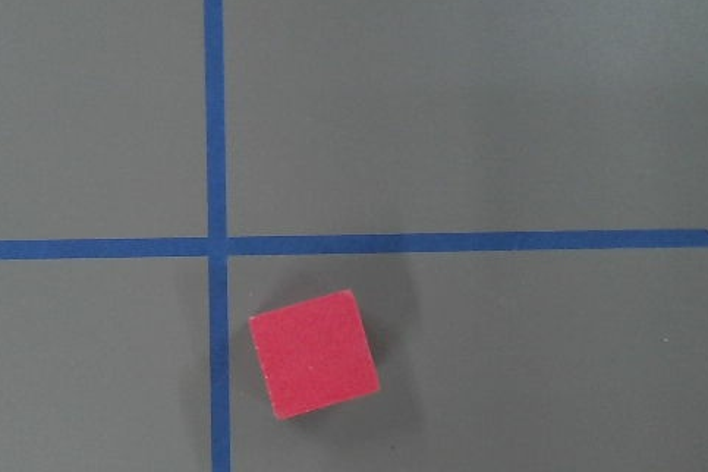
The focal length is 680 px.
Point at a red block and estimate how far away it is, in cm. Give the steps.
Pixel: (314, 355)
Edge pixels: (260, 370), (366, 339)
Size in the image = sqrt((366 - 260)^2 + (370 - 339)^2) = 110 px
True size ≈ 5.0 cm
Distance = focal length * true size / size in the image = 680 * 5.0 / 110 = 30.9 cm
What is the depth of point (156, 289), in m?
0.355
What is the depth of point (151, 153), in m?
0.353
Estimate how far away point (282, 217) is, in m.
0.357
